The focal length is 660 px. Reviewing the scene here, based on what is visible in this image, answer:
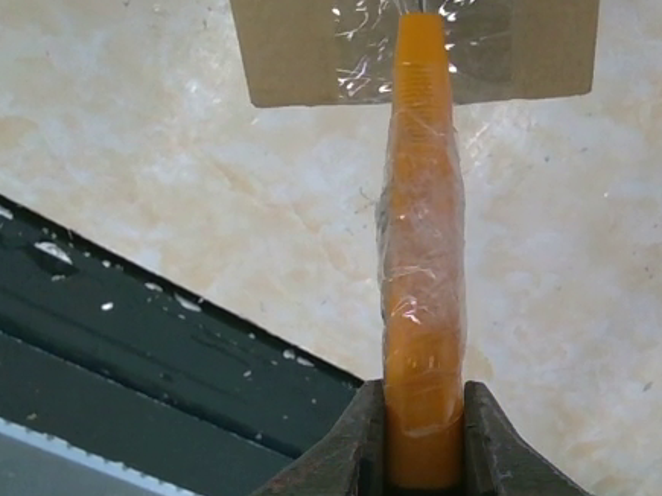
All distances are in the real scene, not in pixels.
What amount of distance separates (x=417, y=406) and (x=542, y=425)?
0.978ft

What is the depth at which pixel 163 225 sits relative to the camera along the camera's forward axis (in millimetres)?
336

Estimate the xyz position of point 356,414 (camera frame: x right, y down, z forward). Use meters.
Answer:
(0.005, 0.029, 0.115)

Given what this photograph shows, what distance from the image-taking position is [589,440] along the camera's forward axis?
38.3 cm

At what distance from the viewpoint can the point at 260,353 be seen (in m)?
0.364

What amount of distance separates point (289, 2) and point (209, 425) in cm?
26.8

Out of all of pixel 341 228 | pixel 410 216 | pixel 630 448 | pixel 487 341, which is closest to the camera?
pixel 410 216

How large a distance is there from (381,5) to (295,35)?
2.3 cm

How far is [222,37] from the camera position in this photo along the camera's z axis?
29.7 cm

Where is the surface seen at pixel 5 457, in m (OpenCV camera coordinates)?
(-0.180, 0.119, 0.396)

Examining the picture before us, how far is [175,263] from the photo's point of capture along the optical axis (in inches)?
13.57

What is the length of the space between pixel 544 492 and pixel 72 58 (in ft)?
0.935

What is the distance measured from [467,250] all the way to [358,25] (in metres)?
0.179

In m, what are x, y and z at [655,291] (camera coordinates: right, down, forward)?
(0.177, 0.023, 0.336)

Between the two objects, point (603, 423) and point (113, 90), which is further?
point (603, 423)

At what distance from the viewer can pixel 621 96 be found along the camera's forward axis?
0.294 metres

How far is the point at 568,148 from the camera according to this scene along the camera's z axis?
306 mm

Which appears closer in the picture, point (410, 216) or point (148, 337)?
point (410, 216)

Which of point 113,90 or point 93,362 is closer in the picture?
point 113,90

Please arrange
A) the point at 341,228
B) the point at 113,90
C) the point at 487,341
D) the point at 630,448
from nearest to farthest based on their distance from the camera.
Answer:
1. the point at 113,90
2. the point at 341,228
3. the point at 487,341
4. the point at 630,448

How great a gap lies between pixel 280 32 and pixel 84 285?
8.51 inches

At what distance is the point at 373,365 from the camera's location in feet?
1.199

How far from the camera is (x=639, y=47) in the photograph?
28.4cm
